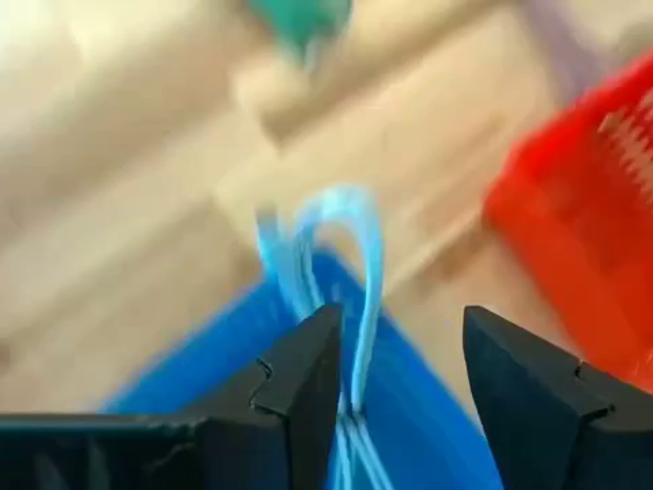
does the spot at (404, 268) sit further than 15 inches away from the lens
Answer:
no
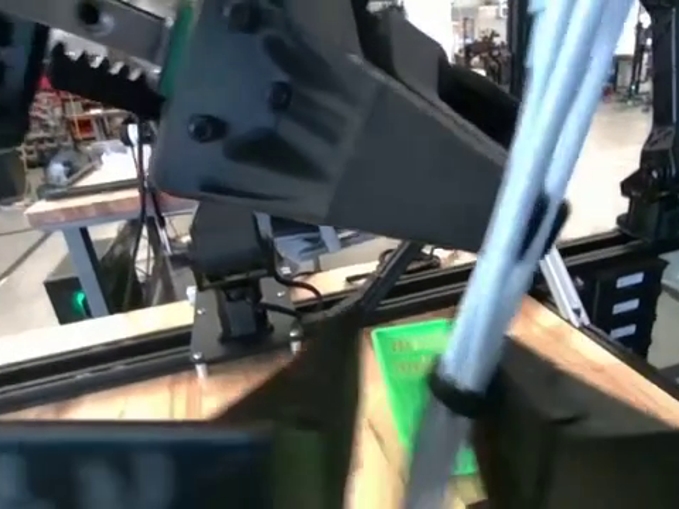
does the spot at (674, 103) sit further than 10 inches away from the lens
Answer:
yes
